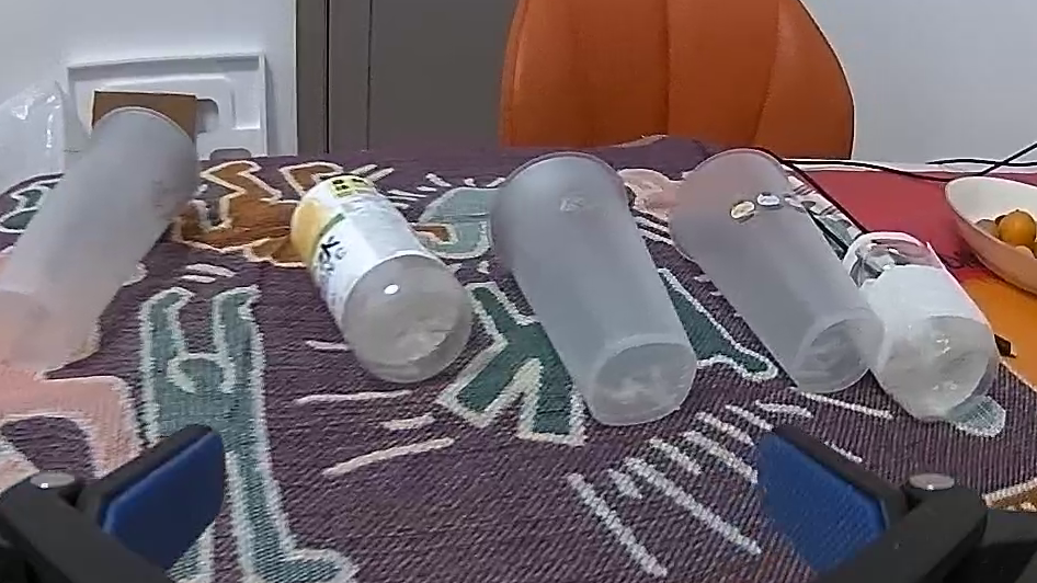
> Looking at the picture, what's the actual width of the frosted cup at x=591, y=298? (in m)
0.065 metres
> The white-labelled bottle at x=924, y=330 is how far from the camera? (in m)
0.360 metres
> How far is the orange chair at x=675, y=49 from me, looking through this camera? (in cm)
94.7 centimetres
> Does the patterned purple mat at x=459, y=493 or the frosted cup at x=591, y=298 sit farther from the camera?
The frosted cup
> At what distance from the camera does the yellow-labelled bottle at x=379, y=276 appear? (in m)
0.366 metres
